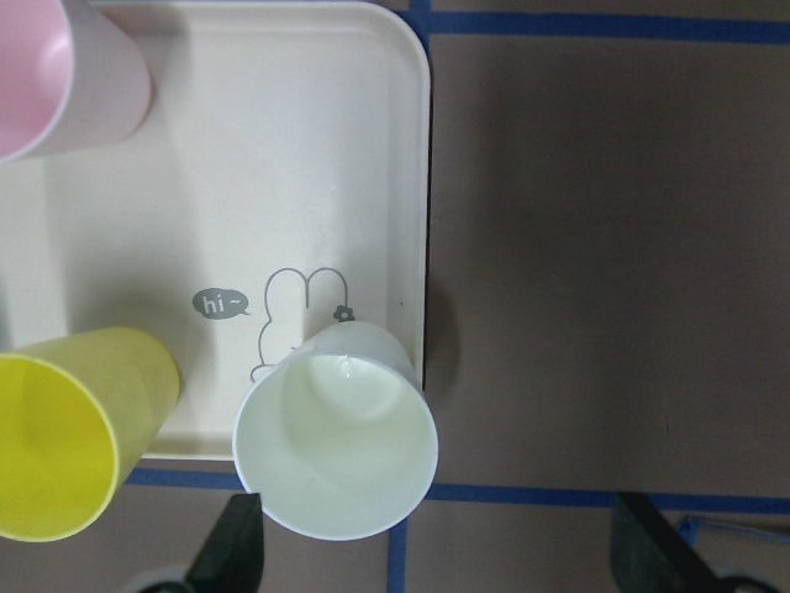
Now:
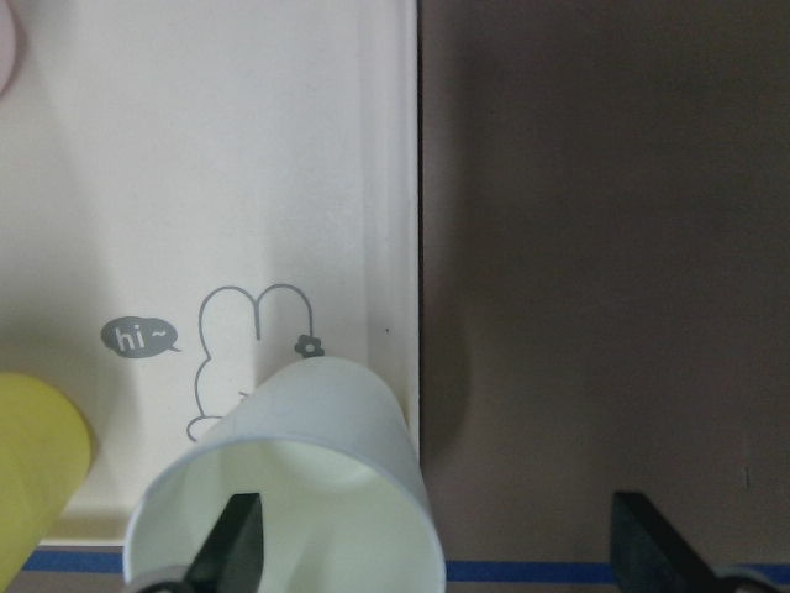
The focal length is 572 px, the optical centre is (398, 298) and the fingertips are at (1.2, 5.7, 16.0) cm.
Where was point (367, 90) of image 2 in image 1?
[392, 135]
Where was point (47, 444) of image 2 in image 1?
[161, 377]
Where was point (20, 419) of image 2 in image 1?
[145, 357]
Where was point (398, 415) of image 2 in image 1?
[408, 364]
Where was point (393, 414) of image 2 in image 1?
[404, 363]
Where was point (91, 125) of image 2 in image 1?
[197, 153]
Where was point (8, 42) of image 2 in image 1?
[144, 93]
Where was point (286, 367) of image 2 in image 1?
[326, 328]
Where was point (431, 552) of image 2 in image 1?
[432, 446]
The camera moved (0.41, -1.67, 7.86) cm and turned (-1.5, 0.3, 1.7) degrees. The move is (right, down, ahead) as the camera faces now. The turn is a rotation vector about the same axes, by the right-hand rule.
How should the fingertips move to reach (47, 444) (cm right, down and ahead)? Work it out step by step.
In image 1: (161, 377)
Lens distortion: small
Corrected for the turn = (161, 377) rotated by (1.5, -0.3, -1.7) degrees = (161, 369)
Disparity in x = 161 - 47 = 114 px
Pixels from centre = 161 - 398 = -237 px
Depth = (focal length * move right - pixels from centre * move ahead) / disparity = (572 * 0.41 - (-237) * 7.86) / 114 = (234.52 - (-1862.82)) / 114 = 2097.34 / 114 = 18.4 cm
Right of the camera = (x - centre x) * depth / focal length = (47 - 398) * 18.4 / 572 = -11.3 cm
Down from the camera = (y - centre y) * depth / focal length = (444 - 298) * 18.4 / 572 = 4.7 cm
From the fingertips = (right, down, depth) - fingertips = (-11.3, 4.7, 18.4) - (1.2, 5.7, 16.0) = (-12.5, -1.0, 2.4) cm
Would the fingertips close on that exact spot? no
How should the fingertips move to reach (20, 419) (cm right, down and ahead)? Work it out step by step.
In image 1: (145, 357)
Lens distortion: small
Corrected for the turn = (145, 357) rotated by (1.5, -0.3, -1.7) degrees = (144, 350)
Disparity in x = 144 - 20 = 124 px
Pixels from centre = 144 - 398 = -254 px
Depth = (focal length * move right - pixels from centre * move ahead) / disparity = (572 * 0.41 - (-254) * 7.86) / 124 = (234.52 - (-1996.44)) / 124 = 2230.96 / 124 = 18.0 cm
Right of the camera = (x - centre x) * depth / focal length = (20 - 398) * 18.0 / 572 = -11.9 cm
Down from the camera = (y - centre y) * depth / focal length = (419 - 298) * 18.0 / 572 = 3.8 cm
From the fingertips = (right, down, depth) - fingertips = (-11.9, 3.8, 18.0) - (1.2, 5.7, 16.0) = (-13.1, -1.9, 2.0) cm
Would the fingertips close on that exact spot? no
